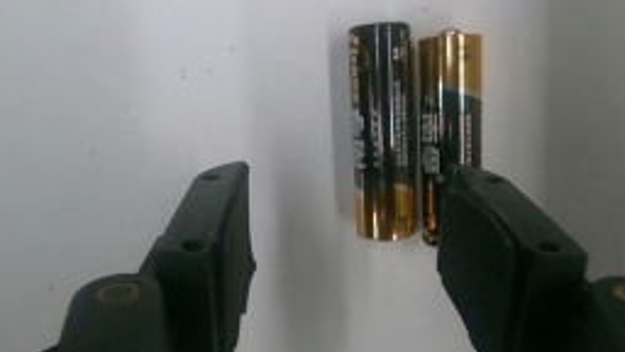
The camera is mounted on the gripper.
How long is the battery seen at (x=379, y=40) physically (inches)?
1.9 in.
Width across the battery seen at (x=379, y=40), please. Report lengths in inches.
0.6 in.
